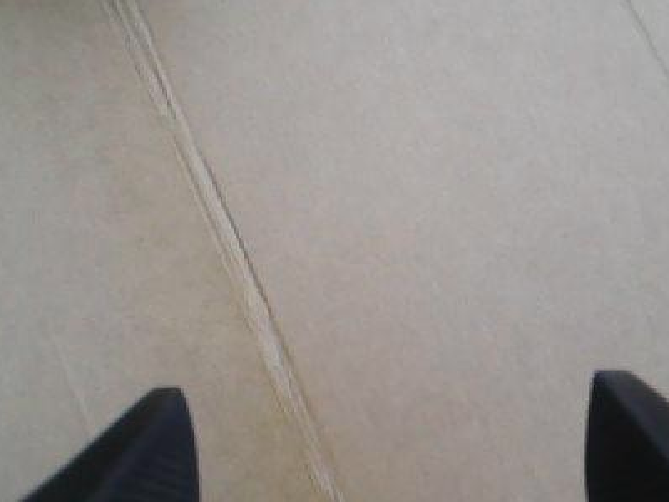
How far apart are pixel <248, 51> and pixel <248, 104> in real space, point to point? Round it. 0.02 metres
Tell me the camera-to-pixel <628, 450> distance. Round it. 0.10 metres
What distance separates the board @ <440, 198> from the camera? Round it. 0.30 metres
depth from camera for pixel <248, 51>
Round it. 0.31 metres
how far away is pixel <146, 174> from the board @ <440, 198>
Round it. 0.11 metres
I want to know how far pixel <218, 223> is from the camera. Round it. 0.30 metres
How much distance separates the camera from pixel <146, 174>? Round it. 0.31 metres
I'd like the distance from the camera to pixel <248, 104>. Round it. 0.31 metres
